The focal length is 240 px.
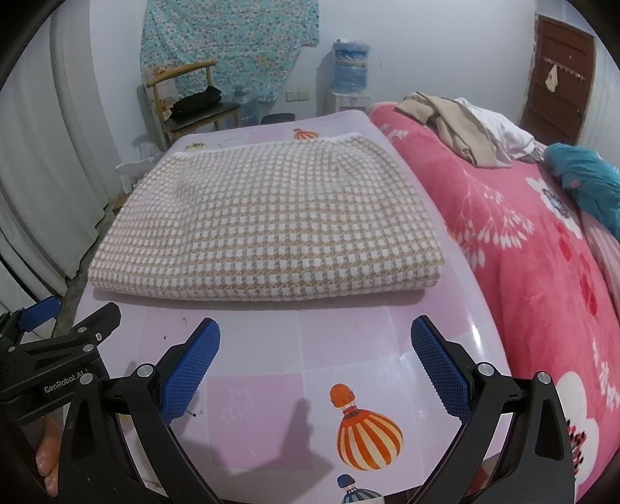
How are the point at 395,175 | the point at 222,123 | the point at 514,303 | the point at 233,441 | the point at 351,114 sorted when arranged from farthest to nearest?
the point at 222,123 → the point at 351,114 → the point at 395,175 → the point at 514,303 → the point at 233,441

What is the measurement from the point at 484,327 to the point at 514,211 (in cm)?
22.0

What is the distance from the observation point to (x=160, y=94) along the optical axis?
1078 millimetres

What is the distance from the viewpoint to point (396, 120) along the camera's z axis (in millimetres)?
514

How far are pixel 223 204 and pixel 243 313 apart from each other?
138 mm

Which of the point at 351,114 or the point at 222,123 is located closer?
the point at 351,114

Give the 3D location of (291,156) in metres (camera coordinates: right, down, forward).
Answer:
(-0.039, -0.152, 0.344)

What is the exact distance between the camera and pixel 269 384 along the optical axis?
7.38 inches

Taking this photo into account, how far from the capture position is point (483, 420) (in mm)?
40

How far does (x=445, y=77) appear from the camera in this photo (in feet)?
4.430

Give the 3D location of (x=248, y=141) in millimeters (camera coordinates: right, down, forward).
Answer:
(-166, -274, 517)

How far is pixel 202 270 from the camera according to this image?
225 mm

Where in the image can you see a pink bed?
(543,252)

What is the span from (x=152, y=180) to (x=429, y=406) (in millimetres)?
519

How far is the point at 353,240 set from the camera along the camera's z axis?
0.243m

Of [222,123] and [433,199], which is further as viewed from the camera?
[222,123]

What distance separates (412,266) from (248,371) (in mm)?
184

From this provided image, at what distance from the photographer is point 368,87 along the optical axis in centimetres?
143.8
